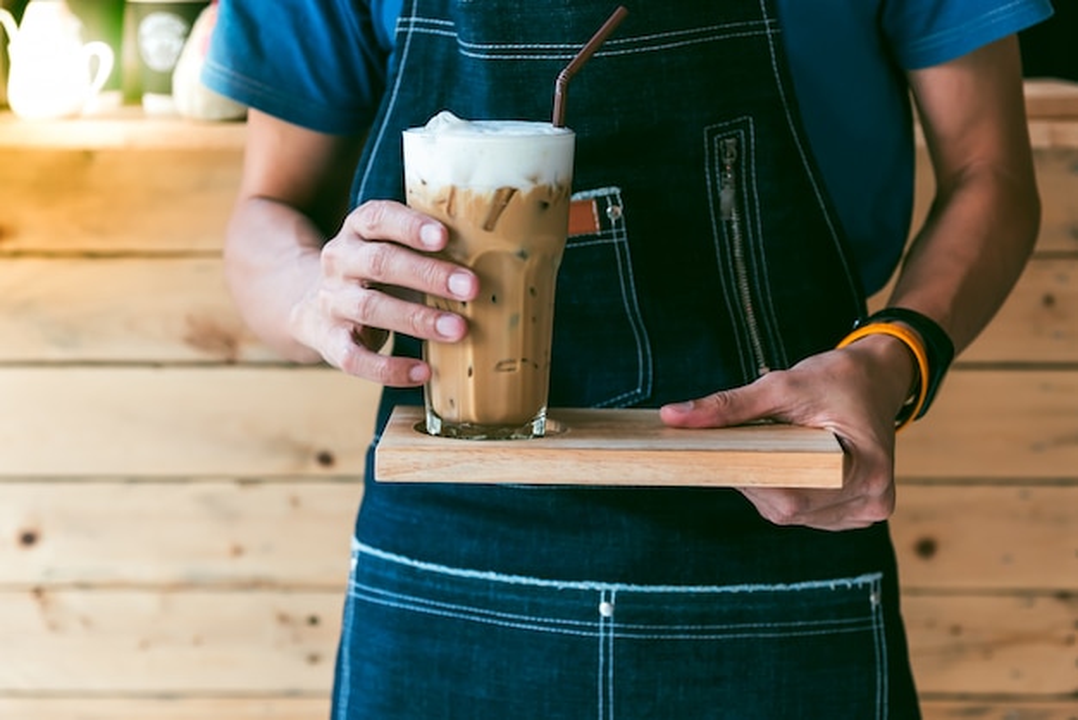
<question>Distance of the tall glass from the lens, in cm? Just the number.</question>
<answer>102.3</answer>
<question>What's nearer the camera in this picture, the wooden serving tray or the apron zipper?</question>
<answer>wooden serving tray</answer>
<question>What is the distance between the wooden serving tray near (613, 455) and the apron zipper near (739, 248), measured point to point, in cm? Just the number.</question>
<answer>22.0</answer>
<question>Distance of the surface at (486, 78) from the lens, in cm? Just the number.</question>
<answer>114.8</answer>
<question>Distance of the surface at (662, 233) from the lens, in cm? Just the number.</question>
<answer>114.9</answer>
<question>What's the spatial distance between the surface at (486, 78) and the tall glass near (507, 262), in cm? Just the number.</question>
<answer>16.7</answer>
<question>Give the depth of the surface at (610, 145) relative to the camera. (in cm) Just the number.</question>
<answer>114.3</answer>
